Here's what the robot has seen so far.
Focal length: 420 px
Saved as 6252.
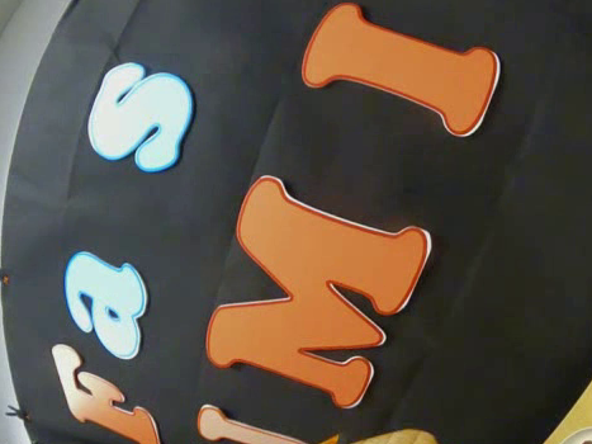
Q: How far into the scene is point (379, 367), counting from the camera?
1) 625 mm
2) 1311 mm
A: 1)
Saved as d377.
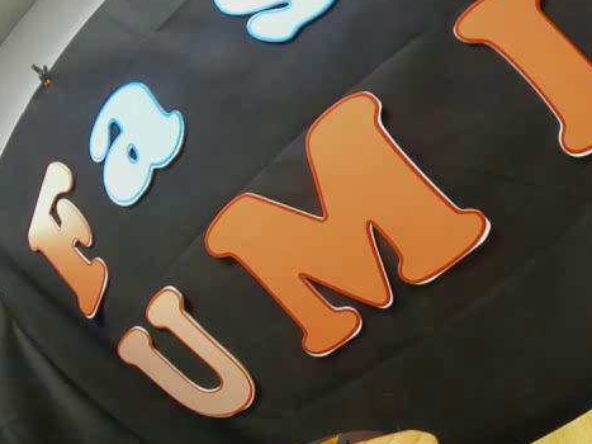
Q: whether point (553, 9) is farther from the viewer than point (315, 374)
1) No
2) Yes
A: 1)
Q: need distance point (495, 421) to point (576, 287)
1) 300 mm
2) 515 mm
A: 1)
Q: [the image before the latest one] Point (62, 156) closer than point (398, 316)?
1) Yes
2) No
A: 2)
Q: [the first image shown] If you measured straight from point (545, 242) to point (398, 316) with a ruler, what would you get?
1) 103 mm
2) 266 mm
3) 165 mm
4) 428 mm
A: 2)
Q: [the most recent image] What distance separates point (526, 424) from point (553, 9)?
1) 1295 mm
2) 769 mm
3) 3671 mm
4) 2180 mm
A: 2)
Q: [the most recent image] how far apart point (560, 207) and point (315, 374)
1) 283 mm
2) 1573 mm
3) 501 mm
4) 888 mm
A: 3)
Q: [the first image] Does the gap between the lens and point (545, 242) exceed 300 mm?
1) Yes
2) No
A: 1)
